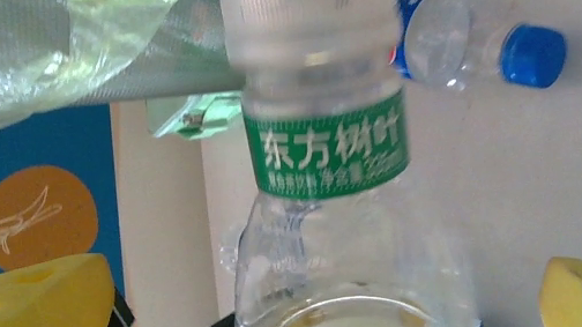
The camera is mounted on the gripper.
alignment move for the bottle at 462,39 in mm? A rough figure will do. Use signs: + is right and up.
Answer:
(71, 1)
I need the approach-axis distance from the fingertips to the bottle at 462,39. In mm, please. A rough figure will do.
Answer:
160
